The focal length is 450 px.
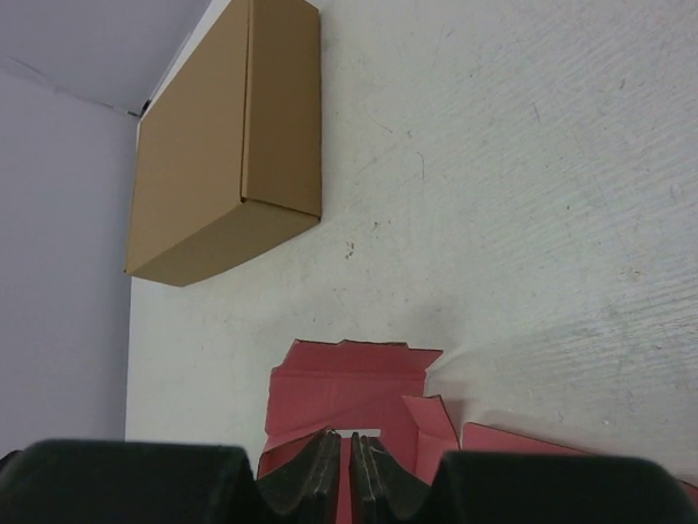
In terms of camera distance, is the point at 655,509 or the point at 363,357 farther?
the point at 363,357

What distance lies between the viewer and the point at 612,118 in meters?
0.170

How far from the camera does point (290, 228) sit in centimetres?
31.2

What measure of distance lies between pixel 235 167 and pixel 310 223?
6.0cm

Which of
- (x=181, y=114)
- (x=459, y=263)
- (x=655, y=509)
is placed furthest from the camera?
(x=181, y=114)

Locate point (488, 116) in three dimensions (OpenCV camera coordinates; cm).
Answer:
(6.6, -6.9, 21.3)

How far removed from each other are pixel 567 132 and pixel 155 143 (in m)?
0.373

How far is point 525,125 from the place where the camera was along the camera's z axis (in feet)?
0.648

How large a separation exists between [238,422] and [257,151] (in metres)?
0.211

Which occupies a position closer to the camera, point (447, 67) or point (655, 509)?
point (655, 509)

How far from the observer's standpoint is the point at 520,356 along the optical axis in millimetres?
186

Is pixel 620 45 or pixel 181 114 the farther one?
pixel 181 114

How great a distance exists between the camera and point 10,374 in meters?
0.582

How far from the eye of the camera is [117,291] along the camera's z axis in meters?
0.699

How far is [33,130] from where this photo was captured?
70.2 cm

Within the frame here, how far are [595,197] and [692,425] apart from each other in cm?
8.3

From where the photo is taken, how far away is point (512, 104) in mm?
203

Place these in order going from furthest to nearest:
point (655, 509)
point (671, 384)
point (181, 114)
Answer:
point (181, 114), point (671, 384), point (655, 509)

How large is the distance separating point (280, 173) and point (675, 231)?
212mm

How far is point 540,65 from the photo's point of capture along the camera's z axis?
0.195m

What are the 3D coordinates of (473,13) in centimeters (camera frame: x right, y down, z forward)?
(6.3, -12.6, 22.7)

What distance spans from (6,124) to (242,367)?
616 millimetres

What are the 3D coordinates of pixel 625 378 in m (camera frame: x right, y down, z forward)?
(0.096, 0.041, 0.156)
